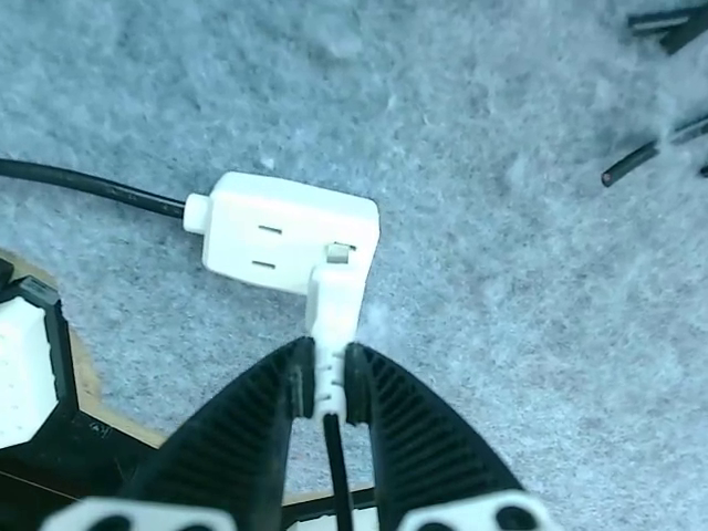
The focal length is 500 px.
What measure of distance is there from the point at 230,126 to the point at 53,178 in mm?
55

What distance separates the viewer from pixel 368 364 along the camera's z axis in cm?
12.1

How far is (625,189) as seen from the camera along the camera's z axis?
15.8 cm

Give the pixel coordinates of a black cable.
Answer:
(90, 186)

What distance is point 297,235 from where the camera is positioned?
5.77 inches

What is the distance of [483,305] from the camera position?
0.179m

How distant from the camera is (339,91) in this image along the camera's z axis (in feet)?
0.470

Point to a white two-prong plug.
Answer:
(333, 315)

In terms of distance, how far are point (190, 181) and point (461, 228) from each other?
8.8 cm

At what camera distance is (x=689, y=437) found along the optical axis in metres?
0.214

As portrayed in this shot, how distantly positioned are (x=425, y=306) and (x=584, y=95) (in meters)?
0.084

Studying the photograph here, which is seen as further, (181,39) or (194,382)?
(194,382)

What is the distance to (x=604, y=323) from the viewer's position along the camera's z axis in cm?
18.3

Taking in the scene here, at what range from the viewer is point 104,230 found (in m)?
0.164

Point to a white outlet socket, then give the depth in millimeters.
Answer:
(278, 227), 146 millimeters

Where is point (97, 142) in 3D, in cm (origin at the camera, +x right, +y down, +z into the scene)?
(-8.0, -3.7, 15.0)

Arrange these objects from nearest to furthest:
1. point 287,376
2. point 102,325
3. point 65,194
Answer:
point 287,376 → point 65,194 → point 102,325

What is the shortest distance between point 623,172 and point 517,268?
0.146 ft

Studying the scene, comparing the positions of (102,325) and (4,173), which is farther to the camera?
(102,325)

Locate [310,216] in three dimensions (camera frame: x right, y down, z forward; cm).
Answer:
(-1.6, -1.4, 14.4)
